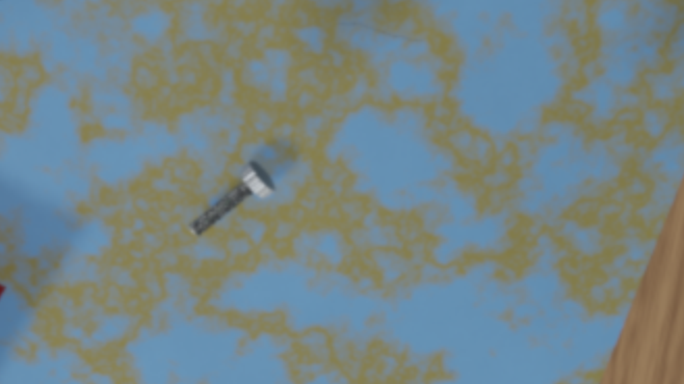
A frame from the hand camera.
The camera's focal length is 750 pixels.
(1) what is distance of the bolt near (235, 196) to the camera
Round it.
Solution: Approximately 0.18m
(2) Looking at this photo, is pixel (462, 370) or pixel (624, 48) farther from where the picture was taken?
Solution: Pixel (462, 370)
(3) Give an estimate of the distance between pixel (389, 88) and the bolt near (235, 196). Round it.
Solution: Approximately 0.05m
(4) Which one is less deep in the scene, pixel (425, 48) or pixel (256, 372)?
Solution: Pixel (425, 48)
